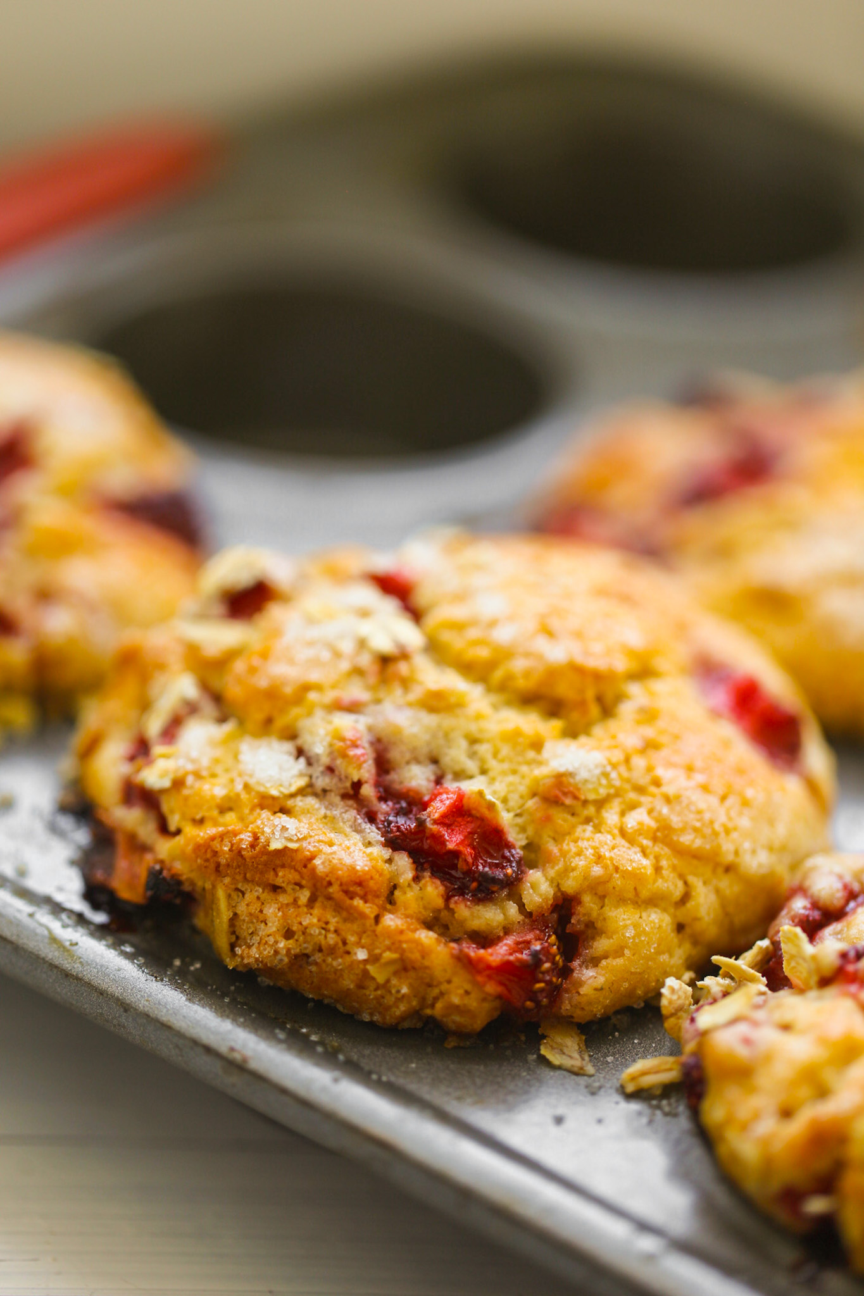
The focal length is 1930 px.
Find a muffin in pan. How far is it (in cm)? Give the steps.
Location: (455, 776)
Edge pixels: (76, 750), (828, 802)
Span in the image = sqrt((828 - 76)**2 + (802 - 750)**2) = 754 px
Physical span ~ 8.5 cm
Distance from the camera = focal length * physical span / span in the image = 1930 * 8.5 / 754 = 21.8 cm
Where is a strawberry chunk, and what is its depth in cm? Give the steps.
Location: (451, 840)
Edge pixels: (380, 797), (517, 879)
Span in the image = sqrt((517 - 380)**2 + (879 - 797)**2) = 160 px
Physical span ~ 1.7 cm
Distance from the camera = focal length * physical span / span in the image = 1930 * 1.7 / 160 = 20.5 cm
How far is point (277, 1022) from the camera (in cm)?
20.6
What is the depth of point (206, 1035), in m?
0.203
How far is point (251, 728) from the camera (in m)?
0.223
